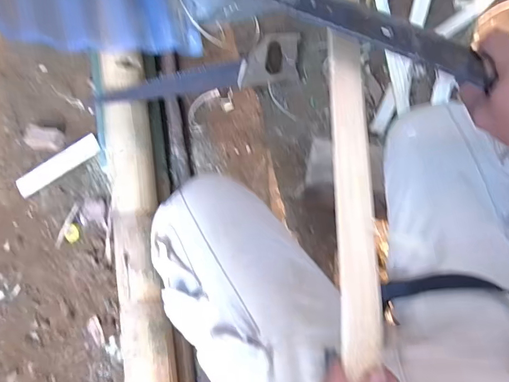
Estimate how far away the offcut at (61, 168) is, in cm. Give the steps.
Edges: (18, 190), (97, 141)
True size: about 17.7 cm
Size in pixels = sqrt((97 - 18)^2 + (190 - 141)^2) = 93 px
Focal length: about 380 px
Depth = focal length * true size / size in pixels = 380 * 17.7 / 93 = 72.3 cm
